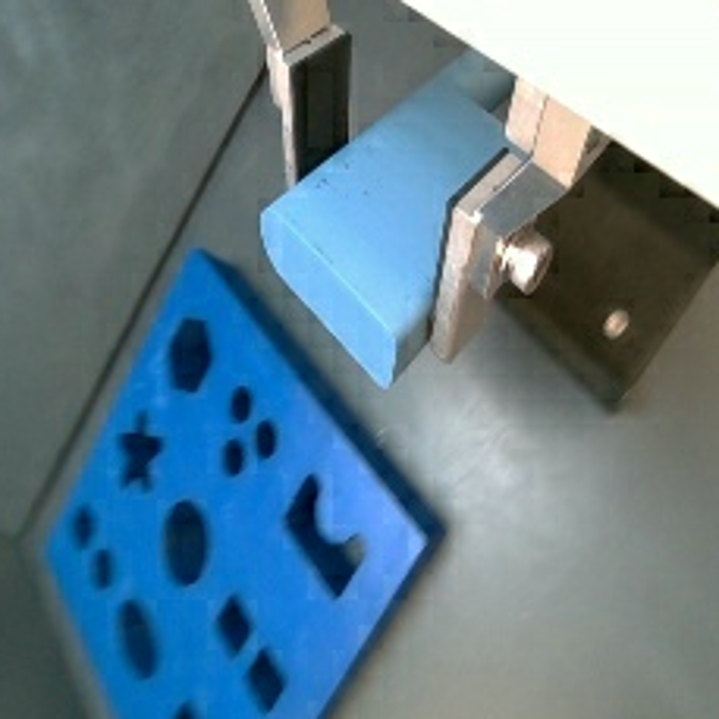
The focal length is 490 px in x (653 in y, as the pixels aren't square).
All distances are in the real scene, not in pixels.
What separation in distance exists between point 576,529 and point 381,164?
209 mm

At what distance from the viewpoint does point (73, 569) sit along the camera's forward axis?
0.374m

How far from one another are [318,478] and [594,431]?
0.161m

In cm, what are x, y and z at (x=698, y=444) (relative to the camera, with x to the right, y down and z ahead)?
(17.9, 3.4, 26.2)

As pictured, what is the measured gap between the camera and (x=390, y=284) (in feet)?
0.443

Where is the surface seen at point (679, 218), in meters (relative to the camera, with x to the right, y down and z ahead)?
(0.170, -0.056, 0.262)

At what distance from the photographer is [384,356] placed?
13.3 cm

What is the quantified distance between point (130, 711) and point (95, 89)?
0.348m

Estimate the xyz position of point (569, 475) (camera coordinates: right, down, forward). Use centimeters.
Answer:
(12.1, 5.0, 28.5)

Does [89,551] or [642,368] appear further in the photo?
[89,551]

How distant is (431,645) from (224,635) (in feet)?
0.433

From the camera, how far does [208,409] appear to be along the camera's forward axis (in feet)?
1.098

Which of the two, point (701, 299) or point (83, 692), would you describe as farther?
point (83, 692)

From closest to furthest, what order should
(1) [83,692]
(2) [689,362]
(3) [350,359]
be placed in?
1. (2) [689,362]
2. (3) [350,359]
3. (1) [83,692]

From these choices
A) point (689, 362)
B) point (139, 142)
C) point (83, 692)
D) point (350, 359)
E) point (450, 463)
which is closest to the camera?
point (689, 362)

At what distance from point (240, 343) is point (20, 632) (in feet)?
0.998

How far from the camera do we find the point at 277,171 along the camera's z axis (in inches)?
15.46

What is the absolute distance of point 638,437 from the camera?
273 millimetres

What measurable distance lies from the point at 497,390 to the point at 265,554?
16.3 centimetres

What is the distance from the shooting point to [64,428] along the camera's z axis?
45.3 centimetres

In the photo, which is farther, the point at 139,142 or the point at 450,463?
the point at 139,142

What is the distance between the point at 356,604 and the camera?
0.912 feet

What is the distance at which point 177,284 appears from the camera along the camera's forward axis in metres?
0.359
